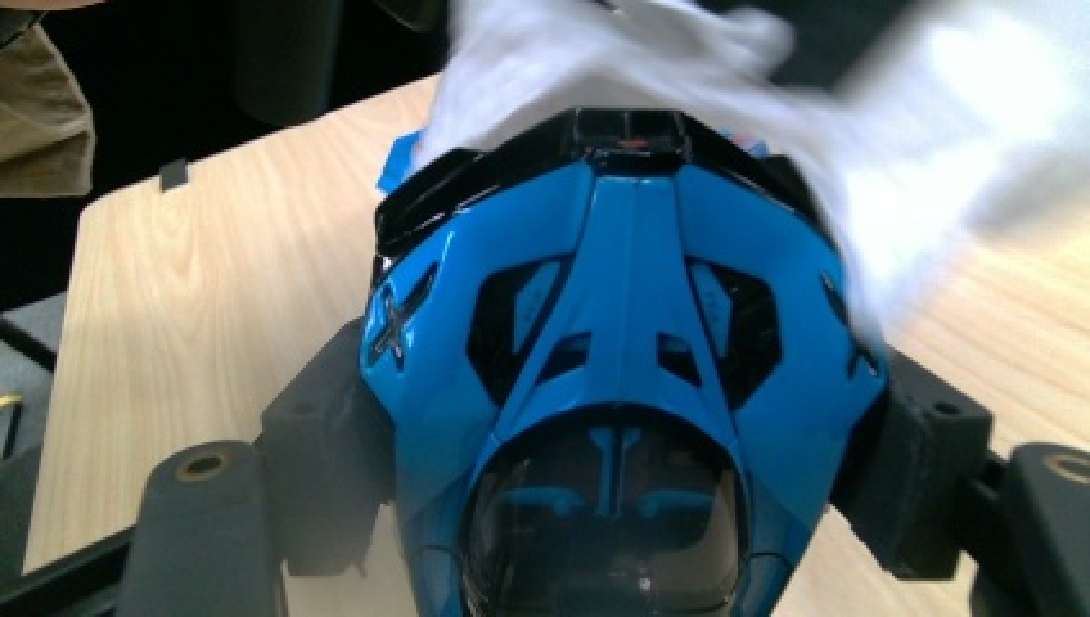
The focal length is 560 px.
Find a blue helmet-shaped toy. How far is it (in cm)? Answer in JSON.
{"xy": [625, 379], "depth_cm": 6.4}
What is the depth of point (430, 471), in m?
0.07
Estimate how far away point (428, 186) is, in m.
0.07
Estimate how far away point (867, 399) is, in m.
0.07
